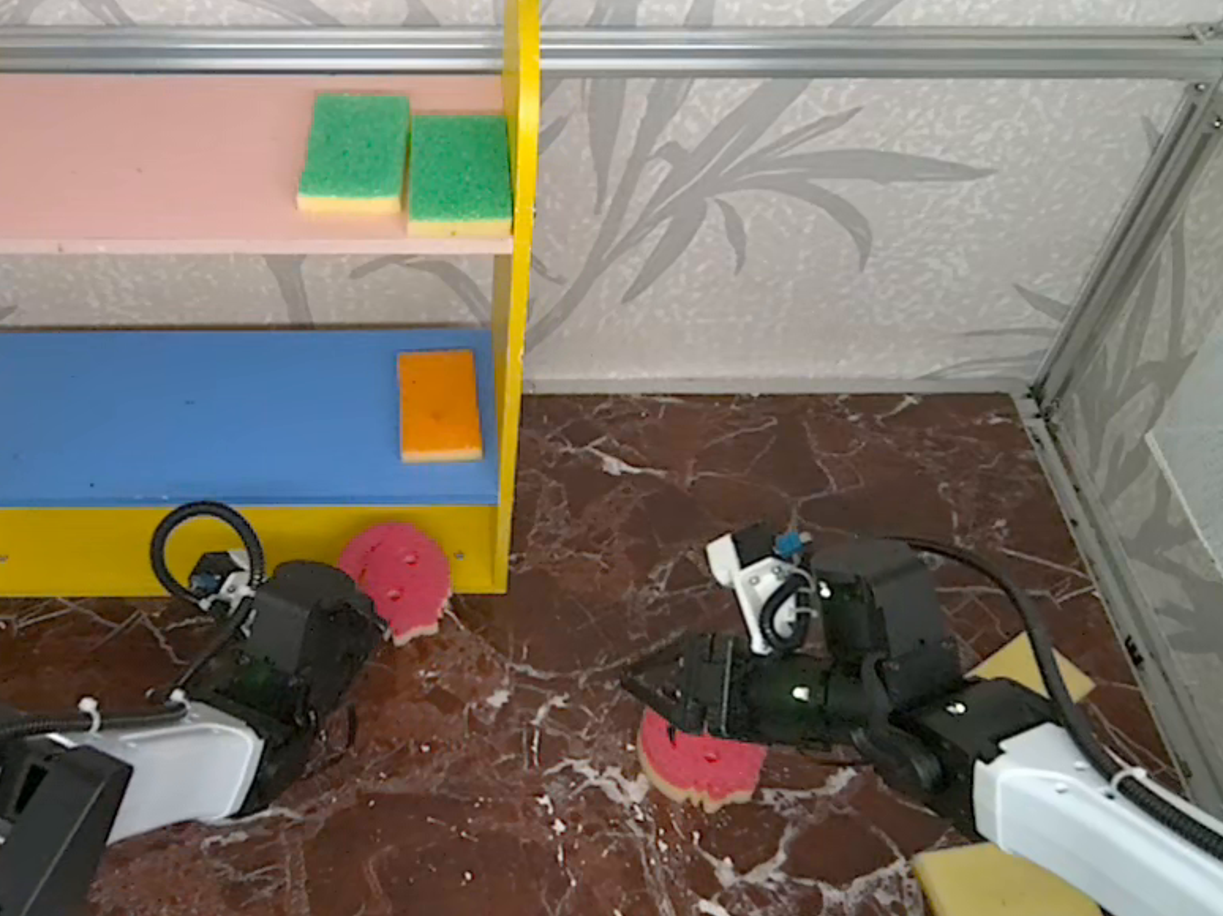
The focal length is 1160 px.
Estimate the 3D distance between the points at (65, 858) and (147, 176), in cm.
48.9
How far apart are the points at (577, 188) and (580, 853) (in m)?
0.601
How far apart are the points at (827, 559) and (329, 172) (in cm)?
40.7
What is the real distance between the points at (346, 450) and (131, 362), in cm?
22.6
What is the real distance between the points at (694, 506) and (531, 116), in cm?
54.3
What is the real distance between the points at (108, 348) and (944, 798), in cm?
78.5
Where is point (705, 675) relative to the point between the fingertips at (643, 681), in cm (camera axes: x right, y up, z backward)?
2.6, 1.8, 8.5
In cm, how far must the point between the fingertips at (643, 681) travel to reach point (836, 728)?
16.1
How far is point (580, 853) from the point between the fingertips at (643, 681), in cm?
16.8
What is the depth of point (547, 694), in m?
1.013
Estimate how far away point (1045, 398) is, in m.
1.261
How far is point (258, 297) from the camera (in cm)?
119.3
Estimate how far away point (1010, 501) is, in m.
1.152
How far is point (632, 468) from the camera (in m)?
1.177
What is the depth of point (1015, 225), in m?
1.133
